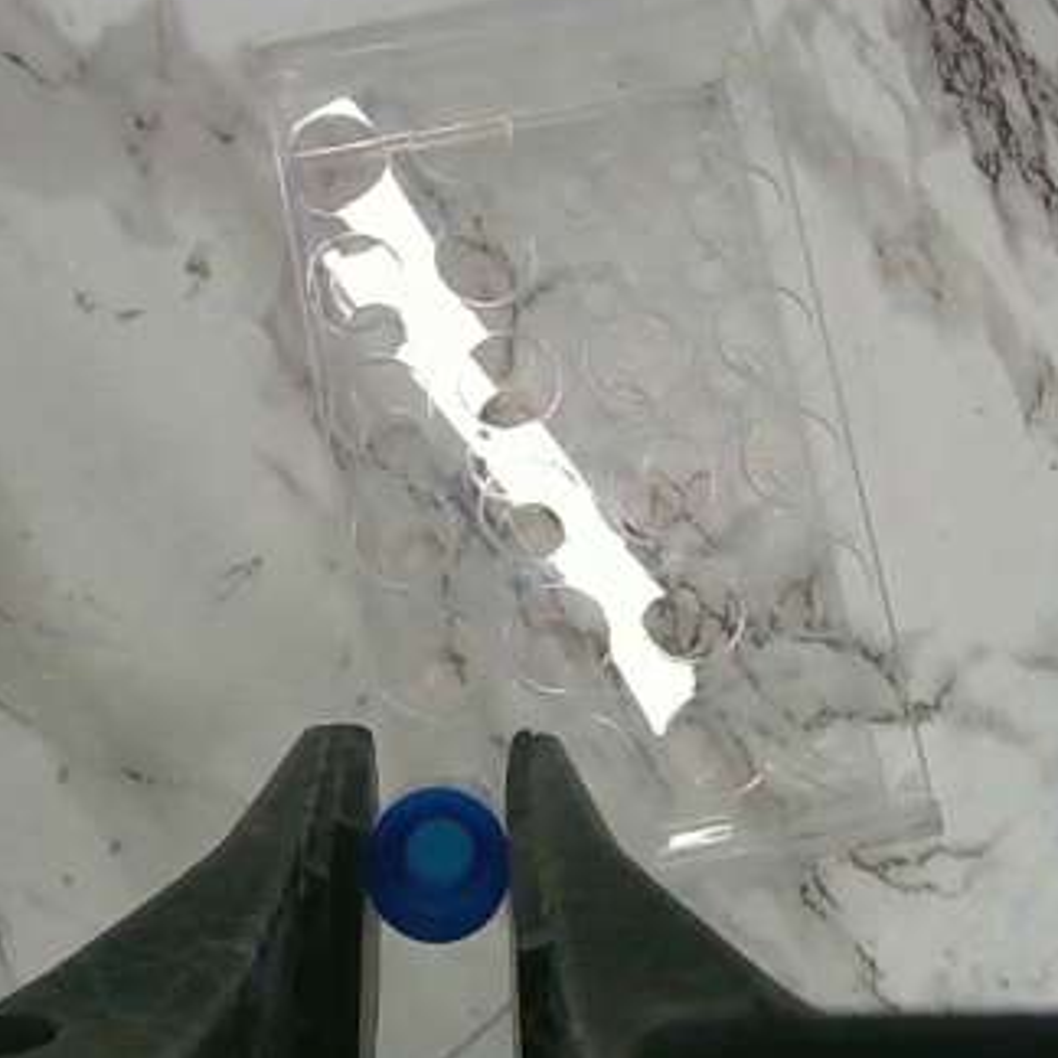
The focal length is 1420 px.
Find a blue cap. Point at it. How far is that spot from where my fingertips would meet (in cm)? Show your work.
Where the fingertips would meet: at (444, 764), depth ≈ 14.9 cm
Blue cap: at (432, 834), depth ≈ 12.1 cm
Forward = object depth - fingertip depth = 12.1 - 14.9 = -2.8 cm
Right of the fingertips ≈ 0.0 cm
Down from the fingertips ≈ 0.2 cm
Straight-line distance = √(forward² + right² + down²) = √((-2.8)² + 0.0² + 0.2²) = 2.8 cm
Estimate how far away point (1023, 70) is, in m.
0.245
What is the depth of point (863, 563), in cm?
23.4
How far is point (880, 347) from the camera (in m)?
0.238
